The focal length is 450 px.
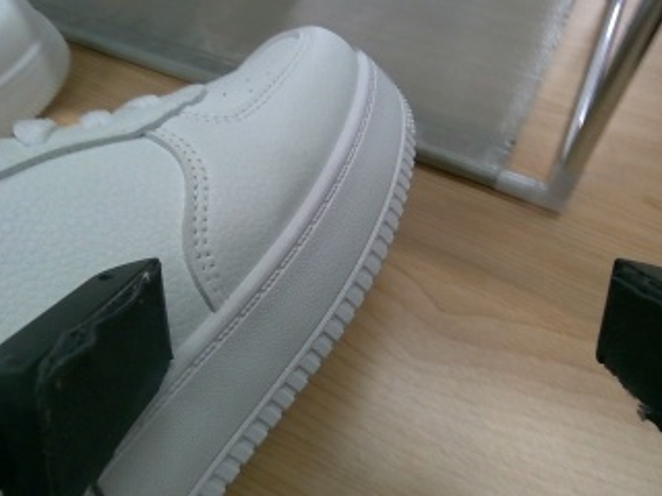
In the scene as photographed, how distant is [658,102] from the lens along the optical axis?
268mm

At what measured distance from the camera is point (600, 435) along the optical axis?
163 mm

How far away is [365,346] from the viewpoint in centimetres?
18.6

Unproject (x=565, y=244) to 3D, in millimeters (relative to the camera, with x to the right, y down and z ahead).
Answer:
(112, -1, 211)

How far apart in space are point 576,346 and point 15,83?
0.32m

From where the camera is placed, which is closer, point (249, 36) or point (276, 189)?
point (276, 189)

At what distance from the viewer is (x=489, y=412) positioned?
6.65 inches

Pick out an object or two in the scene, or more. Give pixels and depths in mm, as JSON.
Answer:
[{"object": "chrome leg", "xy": [609, 81], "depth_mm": 164}]

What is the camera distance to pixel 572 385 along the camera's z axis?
6.83 inches

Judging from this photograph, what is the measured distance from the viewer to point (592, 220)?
0.22 meters

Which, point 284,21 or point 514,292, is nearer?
point 514,292

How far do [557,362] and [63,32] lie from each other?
37.3 centimetres

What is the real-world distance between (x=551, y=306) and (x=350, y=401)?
9.7cm

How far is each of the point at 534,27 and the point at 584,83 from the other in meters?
0.07

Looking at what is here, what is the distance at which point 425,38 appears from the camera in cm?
30.9

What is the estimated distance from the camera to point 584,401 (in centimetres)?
17.0

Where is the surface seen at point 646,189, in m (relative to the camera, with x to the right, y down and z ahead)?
(0.165, -0.031, 0.229)
